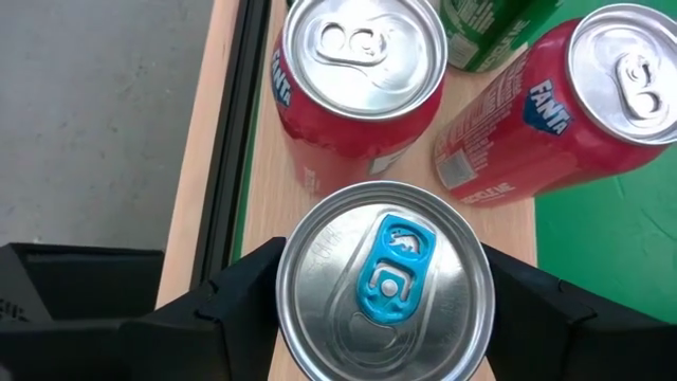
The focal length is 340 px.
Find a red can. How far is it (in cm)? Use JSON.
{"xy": [569, 121], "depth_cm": 12.8}
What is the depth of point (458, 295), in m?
0.081
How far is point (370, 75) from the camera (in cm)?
11.4
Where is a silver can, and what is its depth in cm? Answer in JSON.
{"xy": [386, 302], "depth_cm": 7.8}
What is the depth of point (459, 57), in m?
0.247
